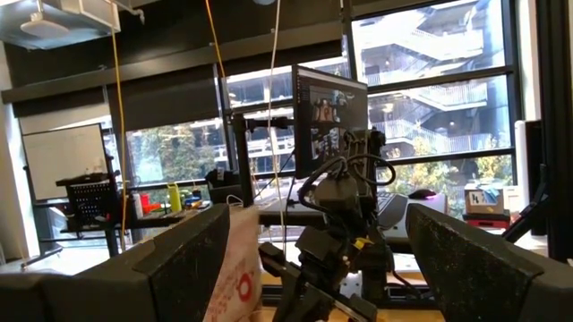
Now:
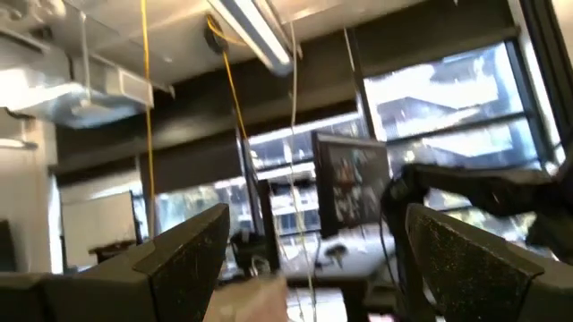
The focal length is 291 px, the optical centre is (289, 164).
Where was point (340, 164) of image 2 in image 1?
[320, 103]
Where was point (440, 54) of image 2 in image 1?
[433, 0]
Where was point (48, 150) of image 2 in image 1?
[0, 74]
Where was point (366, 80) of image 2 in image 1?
[354, 22]
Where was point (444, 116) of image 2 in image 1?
[427, 68]
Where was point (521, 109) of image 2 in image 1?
[503, 65]
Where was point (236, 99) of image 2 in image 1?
[214, 30]
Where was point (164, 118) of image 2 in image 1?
[132, 45]
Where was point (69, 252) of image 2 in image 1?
[36, 183]
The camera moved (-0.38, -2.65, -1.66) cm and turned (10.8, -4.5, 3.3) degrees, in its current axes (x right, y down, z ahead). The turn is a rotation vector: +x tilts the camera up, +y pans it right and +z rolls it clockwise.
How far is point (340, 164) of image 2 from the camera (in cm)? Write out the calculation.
In image 1: (320, 103)
Lens distortion: small
With the camera's turn undone = (320, 103) rotated by (-10.8, 4.5, -3.3) degrees = (340, 156)
Parallax in y = 156 − 164 = -8 px, too small to triangulate
Depth ≈ 105.3 cm
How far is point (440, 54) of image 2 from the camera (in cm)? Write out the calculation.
In image 1: (433, 0)
Lens distortion: small
With the camera's turn undone = (433, 0) rotated by (-10.8, 4.5, -3.3) degrees = (441, 53)
Parallax in x = 441 − 440 = 1 px, too small to triangulate
Depth ≈ 289.5 cm
